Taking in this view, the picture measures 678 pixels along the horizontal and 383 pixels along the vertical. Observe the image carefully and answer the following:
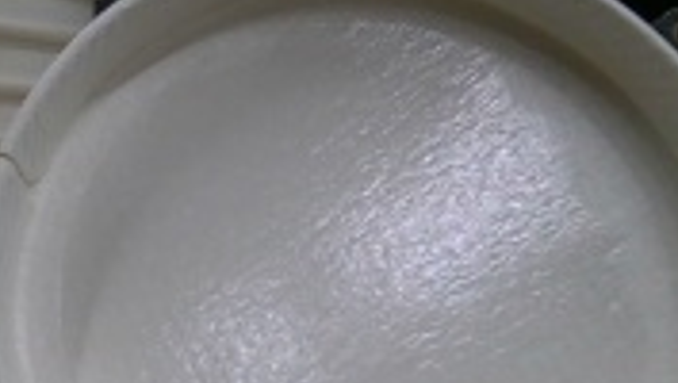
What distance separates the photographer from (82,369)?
7.8 centimetres

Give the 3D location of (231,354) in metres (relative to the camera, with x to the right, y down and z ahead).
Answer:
(-0.011, 0.016, 0.082)

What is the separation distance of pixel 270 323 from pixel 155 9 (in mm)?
34

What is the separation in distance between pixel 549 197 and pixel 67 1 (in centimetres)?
16.8

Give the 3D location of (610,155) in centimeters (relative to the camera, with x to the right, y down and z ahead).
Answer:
(2.9, -0.4, 9.3)

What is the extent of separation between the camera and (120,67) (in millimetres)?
86

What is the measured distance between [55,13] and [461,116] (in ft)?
0.511

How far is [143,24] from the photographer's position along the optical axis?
85 millimetres

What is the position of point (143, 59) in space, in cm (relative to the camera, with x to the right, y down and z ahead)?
(-2.1, -1.4, 8.8)

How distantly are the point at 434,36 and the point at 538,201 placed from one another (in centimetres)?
2.1

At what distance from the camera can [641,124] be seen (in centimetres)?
9.4

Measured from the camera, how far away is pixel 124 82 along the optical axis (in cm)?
8.7

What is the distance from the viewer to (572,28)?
9.4 centimetres

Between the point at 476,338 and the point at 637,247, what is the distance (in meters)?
0.020

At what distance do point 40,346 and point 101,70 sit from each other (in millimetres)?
29

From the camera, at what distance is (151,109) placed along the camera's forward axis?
0.288 feet

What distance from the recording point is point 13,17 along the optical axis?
206mm

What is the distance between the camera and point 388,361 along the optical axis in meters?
0.084
